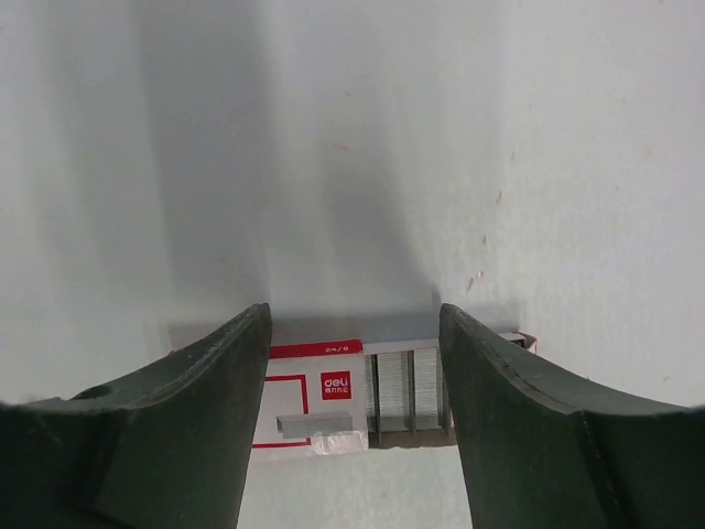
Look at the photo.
tool tip to the red-and-white staple box at <314, 409>: 1.4 inches
